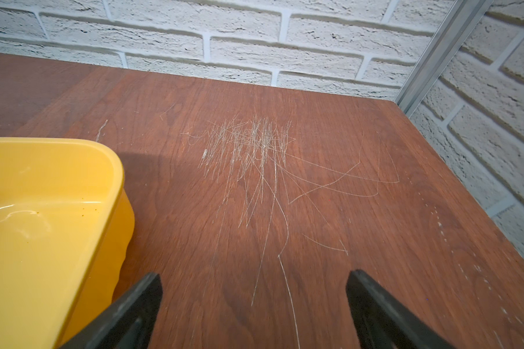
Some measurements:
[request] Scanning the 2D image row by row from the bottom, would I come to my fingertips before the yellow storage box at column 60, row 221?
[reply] Yes.
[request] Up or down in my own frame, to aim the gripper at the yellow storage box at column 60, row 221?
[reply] Shift down.
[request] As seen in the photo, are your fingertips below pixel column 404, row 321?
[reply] No.
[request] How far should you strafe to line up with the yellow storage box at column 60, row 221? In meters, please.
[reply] About 0.170 m left.
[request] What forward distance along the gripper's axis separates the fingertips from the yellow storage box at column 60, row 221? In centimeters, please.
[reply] 6.9 cm in the pointing direction.
